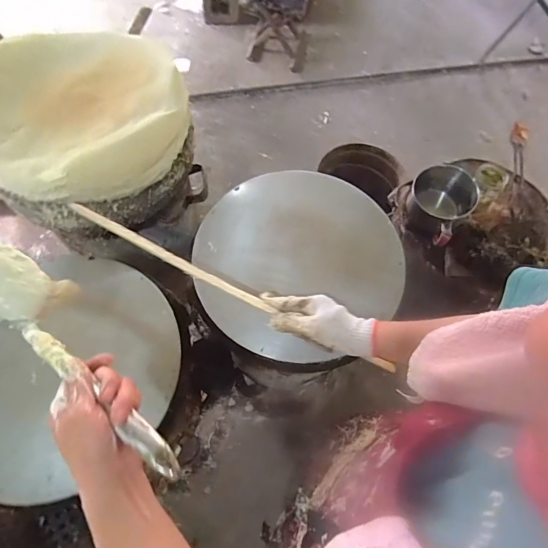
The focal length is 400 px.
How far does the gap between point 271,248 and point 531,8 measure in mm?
2443

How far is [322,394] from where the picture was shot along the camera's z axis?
138.3cm

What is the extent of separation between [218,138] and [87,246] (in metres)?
1.104

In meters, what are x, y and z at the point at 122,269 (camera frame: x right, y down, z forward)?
(-0.273, -0.008, 0.718)

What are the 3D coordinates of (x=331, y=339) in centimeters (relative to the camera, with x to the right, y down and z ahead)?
(8.0, 9.1, 54.6)

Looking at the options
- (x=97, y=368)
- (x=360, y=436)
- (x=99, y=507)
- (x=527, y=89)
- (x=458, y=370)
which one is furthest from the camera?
(x=527, y=89)

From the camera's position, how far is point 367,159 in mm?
1354

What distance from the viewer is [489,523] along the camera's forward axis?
0.218 metres

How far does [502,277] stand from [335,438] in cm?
50.8

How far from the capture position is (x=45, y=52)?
740 millimetres

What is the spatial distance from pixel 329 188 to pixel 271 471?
0.979 meters

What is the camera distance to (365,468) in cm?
47.5

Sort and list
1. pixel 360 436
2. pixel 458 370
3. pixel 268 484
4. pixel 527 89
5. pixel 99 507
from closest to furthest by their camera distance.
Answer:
pixel 458 370 < pixel 99 507 < pixel 360 436 < pixel 268 484 < pixel 527 89

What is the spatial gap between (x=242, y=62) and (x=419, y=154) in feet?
3.453

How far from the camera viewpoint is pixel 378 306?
2.354 feet

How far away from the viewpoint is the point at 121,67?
29.79 inches

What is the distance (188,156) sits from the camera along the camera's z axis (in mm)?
840

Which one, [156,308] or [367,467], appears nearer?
[367,467]

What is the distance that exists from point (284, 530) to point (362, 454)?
0.370 metres

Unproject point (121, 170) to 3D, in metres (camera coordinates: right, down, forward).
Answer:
(-0.264, -0.179, 0.697)

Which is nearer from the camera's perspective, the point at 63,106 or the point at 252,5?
the point at 63,106

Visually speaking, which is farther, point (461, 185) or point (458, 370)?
point (461, 185)

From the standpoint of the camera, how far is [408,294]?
2.855ft
